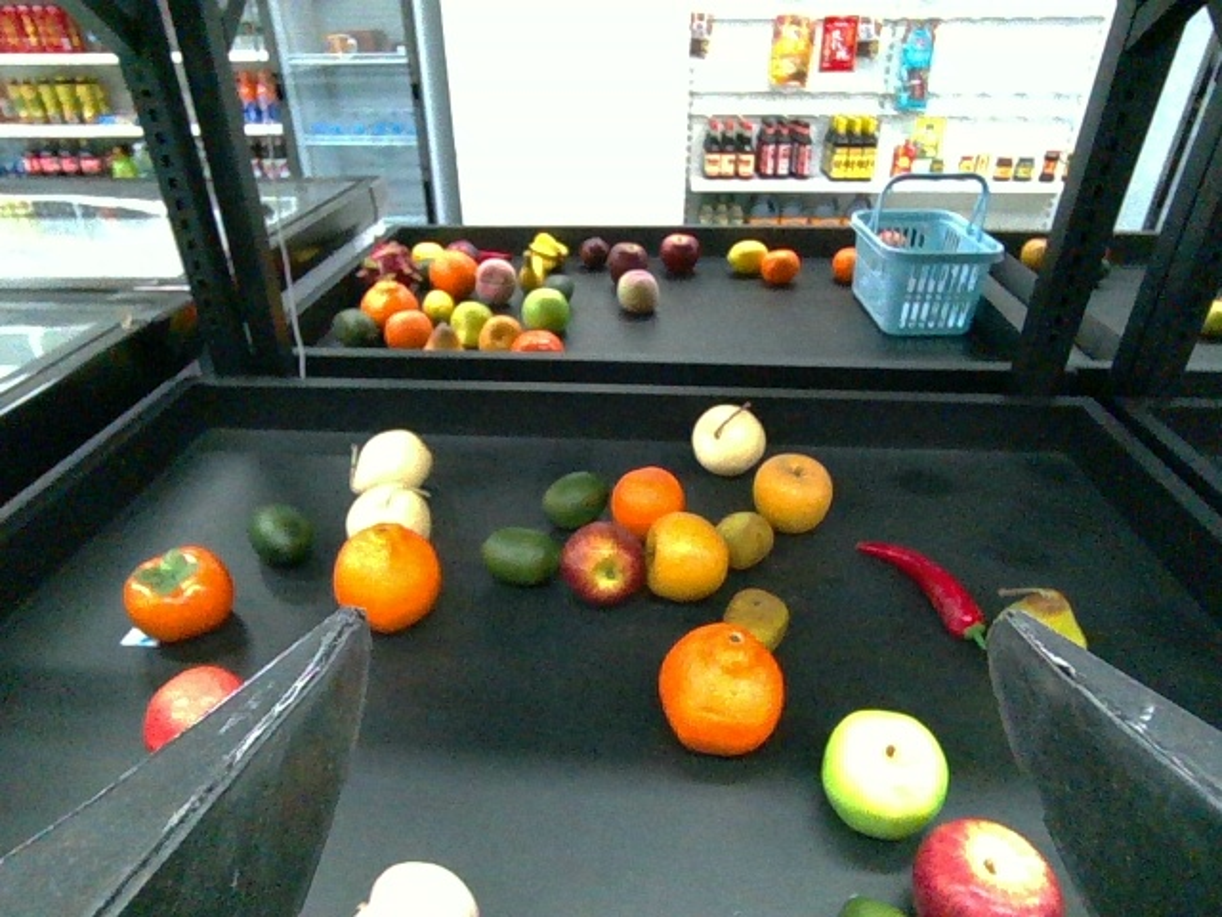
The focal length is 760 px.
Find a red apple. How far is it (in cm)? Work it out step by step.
Pixel: (602, 562)
Opposite edges: (575, 534), (634, 593)
Size in pixels = sqrt((634 - 575)^2 + (593 - 534)^2) = 83 px
Physical size ≈ 8.0 cm
Distance = focal length * physical size / size in pixels = 760 * 8.0 / 83 = 73.3 cm
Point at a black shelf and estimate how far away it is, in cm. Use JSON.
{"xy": [575, 767], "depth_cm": 58.6}
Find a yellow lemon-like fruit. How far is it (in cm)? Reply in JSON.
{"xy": [686, 554], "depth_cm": 72.1}
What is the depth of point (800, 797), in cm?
56.0
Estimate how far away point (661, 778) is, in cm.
57.6
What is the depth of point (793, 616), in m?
0.730
